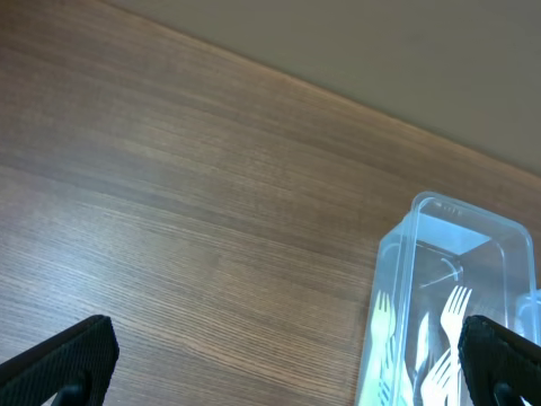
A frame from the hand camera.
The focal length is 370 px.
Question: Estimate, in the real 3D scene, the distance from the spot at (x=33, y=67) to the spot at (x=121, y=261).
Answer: 0.275 metres

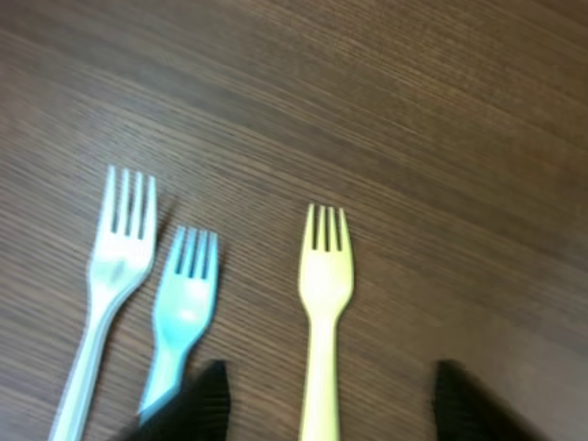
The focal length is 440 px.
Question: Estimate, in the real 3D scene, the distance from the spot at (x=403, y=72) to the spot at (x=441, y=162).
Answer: 0.054 metres

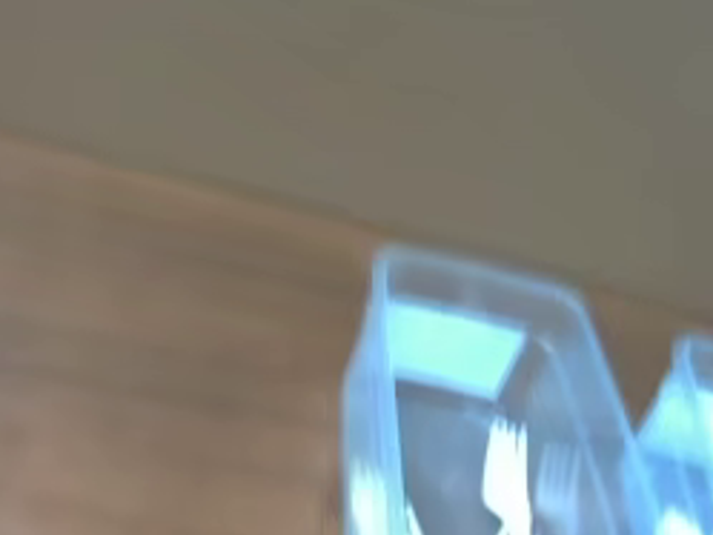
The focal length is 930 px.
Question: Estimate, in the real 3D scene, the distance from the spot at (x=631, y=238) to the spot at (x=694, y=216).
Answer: 0.051 metres

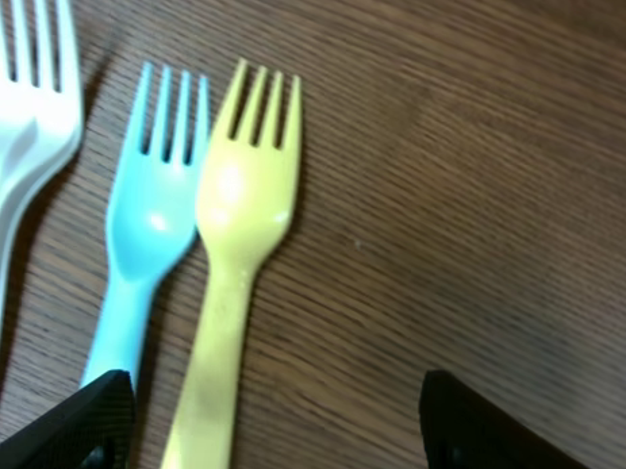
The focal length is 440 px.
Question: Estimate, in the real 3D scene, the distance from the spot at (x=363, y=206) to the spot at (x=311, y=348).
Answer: 0.044 metres

